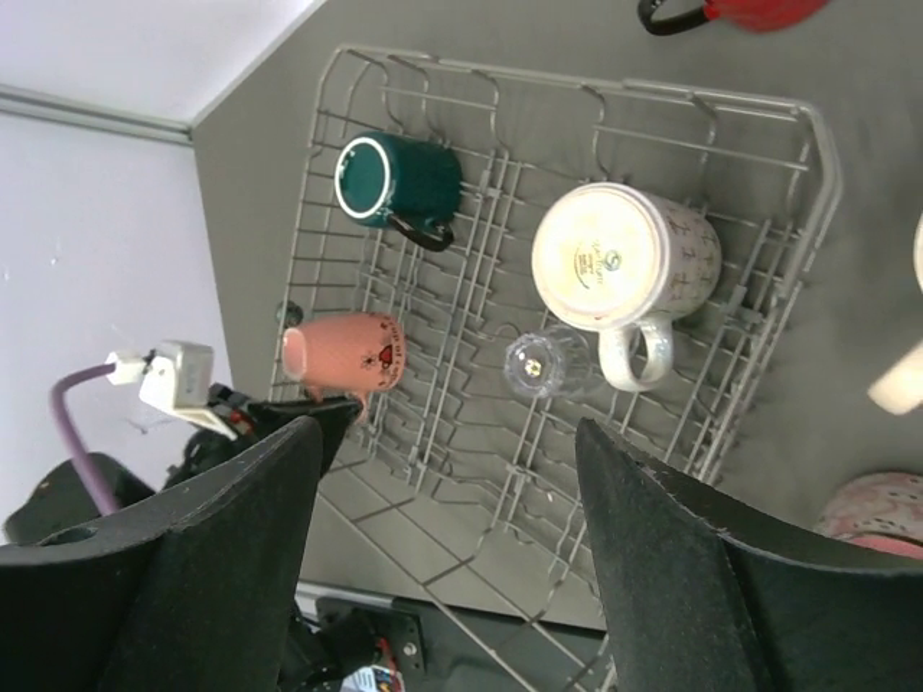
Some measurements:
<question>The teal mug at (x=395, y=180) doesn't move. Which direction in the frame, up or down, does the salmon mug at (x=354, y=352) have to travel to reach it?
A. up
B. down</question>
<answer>A</answer>
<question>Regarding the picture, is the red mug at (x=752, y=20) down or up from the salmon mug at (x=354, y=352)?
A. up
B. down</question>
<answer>A</answer>
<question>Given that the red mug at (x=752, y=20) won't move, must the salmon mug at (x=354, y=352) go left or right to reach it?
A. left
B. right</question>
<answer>B</answer>
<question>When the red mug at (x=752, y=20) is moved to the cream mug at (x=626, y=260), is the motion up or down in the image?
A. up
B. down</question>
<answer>B</answer>
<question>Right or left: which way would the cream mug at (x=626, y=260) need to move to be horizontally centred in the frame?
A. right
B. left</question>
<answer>B</answer>
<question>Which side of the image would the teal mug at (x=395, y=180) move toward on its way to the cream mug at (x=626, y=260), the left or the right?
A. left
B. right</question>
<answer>B</answer>
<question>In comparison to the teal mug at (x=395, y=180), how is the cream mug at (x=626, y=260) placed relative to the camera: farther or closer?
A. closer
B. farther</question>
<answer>A</answer>
